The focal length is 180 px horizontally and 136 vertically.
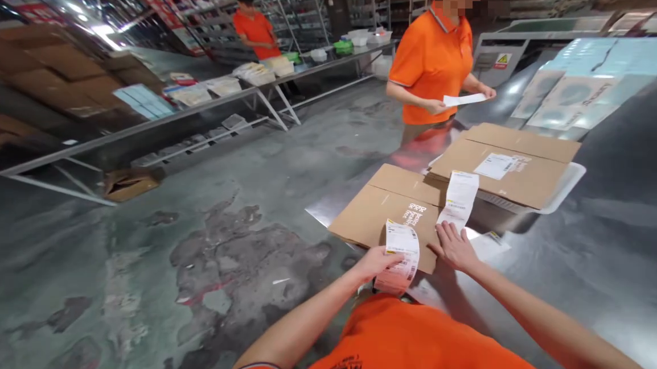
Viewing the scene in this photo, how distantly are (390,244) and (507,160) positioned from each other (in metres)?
0.49

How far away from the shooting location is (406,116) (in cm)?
100.4

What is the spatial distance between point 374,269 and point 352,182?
1.47 metres

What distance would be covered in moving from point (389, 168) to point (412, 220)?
25.9cm

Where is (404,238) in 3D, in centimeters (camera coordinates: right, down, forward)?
(17.7, 16.8, 39.0)

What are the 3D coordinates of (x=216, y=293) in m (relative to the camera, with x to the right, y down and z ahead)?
(-0.766, 1.024, 1.421)

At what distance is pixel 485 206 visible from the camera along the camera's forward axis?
1.808 ft

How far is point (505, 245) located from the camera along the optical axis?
0.43 m

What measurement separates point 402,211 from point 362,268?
0.845 feet

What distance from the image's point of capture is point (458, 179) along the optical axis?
18.07 inches

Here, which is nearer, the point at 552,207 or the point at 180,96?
the point at 552,207

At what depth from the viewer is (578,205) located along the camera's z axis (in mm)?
433

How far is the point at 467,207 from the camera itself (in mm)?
428

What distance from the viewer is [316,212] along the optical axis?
166.9 centimetres

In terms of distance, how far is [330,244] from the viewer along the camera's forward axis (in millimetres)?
1400

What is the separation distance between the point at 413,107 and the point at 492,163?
0.68 m

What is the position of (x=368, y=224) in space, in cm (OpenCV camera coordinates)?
(11.8, 15.4, 50.4)

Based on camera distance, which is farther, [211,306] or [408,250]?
[211,306]

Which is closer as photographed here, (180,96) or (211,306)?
(211,306)

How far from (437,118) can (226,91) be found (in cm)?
213.9

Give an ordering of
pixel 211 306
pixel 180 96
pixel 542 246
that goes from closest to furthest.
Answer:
pixel 542 246
pixel 211 306
pixel 180 96

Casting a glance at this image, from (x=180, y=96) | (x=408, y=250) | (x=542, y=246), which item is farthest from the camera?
(x=180, y=96)

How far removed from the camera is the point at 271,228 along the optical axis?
172.7 centimetres
